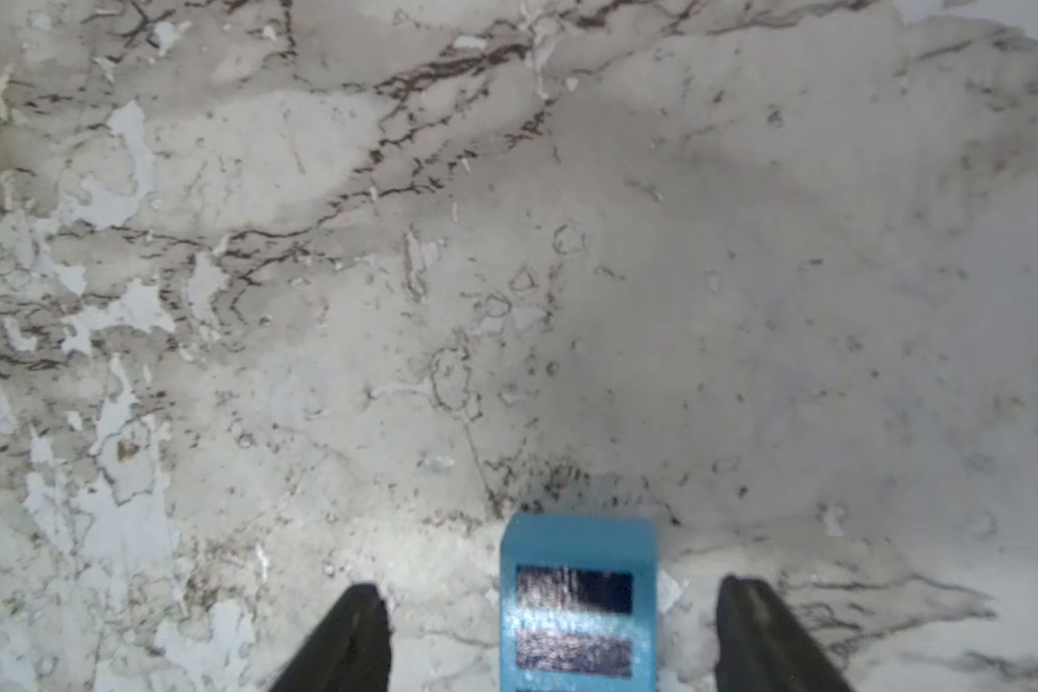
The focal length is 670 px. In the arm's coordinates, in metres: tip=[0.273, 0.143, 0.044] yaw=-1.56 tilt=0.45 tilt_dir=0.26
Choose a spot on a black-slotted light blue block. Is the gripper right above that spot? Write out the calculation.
Black-slotted light blue block: at (575, 685)
Going straight down, the gripper lands at: (554, 562)
Error right in the image: about 0.004 m
Error up in the image: about -0.020 m
Image right, in the arm's axes = (cos(yaw), sin(yaw)) = (cos(-1.56), sin(-1.56)) = (0.011, -1.000)
Image up, in the arm's axes = (-sin(yaw), cos(yaw)) = (1.000, 0.011)
Move = error right * image right + error up * image up = 0.004 * (0.011, -1.000) + (-0.020) * (1.000, 0.011) = (-0.020, -0.004) m
Goal = tip + move = (0.273, 0.143) + (-0.020, -0.004) = (0.253, 0.139) m
Distance to move = sqrt((-0.020)^2 + (-0.004)^2) = 0.02040 m
Lined up (within 0.02 m)? 0.02040 >= 0.02, so no
